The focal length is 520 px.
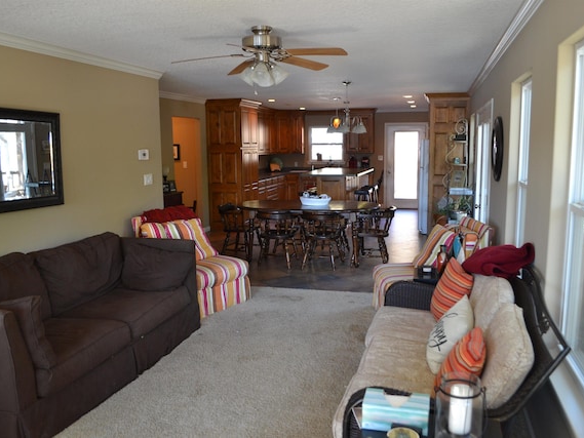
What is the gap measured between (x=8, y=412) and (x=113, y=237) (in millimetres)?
1940

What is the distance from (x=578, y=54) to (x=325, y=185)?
7.62m

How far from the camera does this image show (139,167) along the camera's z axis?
17.9 ft

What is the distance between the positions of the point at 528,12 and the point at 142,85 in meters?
3.81

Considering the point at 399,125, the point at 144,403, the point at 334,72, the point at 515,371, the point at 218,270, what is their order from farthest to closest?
the point at 399,125, the point at 334,72, the point at 218,270, the point at 144,403, the point at 515,371

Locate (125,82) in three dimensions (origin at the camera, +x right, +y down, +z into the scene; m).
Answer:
(-1.64, -1.35, 5.18)

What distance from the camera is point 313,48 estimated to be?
399 centimetres

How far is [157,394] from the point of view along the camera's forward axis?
3247mm

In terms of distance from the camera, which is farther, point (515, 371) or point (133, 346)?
point (133, 346)

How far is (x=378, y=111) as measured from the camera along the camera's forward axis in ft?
39.4

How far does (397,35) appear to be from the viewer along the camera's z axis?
3926mm

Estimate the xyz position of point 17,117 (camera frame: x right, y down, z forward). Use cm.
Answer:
(-201, -74, 386)

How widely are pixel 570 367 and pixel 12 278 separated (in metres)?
3.21

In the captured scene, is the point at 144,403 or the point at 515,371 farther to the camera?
the point at 144,403

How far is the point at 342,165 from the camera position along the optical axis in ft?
40.3

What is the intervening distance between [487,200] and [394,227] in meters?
4.19

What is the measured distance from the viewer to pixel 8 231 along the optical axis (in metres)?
3.88

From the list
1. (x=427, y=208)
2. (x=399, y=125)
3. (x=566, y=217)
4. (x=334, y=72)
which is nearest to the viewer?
(x=566, y=217)

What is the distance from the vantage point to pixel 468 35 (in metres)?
3.94

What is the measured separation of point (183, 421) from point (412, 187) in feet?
33.7

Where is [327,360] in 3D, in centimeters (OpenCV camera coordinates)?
(25, 100, 369)

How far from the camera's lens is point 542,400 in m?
2.46

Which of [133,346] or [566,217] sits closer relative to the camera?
[566,217]
